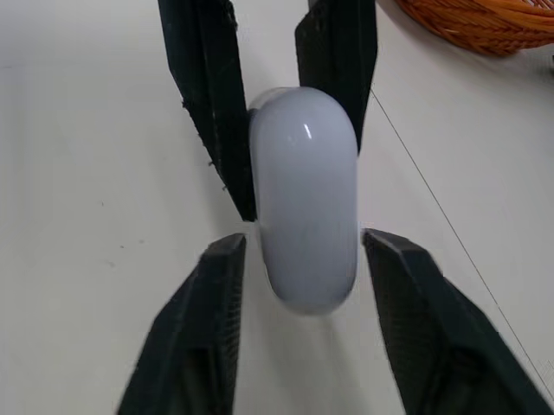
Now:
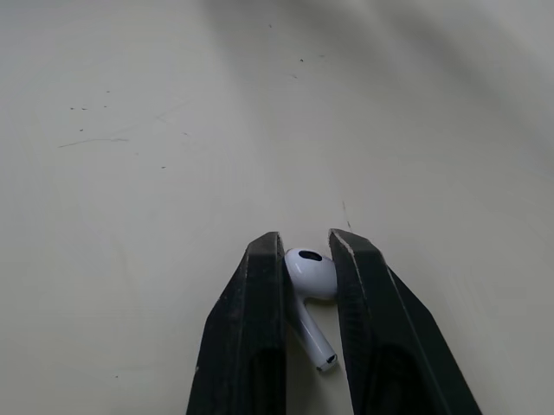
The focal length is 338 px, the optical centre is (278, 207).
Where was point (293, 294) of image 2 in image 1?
moved
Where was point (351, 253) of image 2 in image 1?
on the gripper
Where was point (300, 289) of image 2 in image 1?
moved
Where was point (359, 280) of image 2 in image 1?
on the gripper
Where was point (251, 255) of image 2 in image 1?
on the gripper
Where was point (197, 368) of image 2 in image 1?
on the gripper
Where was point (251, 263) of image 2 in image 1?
on the gripper
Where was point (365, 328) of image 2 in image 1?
on the gripper
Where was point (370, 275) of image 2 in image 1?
on the gripper
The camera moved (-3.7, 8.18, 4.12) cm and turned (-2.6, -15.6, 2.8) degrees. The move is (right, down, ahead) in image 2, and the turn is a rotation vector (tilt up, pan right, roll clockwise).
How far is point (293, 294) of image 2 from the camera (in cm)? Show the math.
Same point in image 1: it moved, so can't triangulate
Estimated depth ~ 8.7 cm
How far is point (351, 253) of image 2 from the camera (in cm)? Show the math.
Same point in image 1: it moves with the camera, so can't triangulate
Estimated depth ~ 7.7 cm
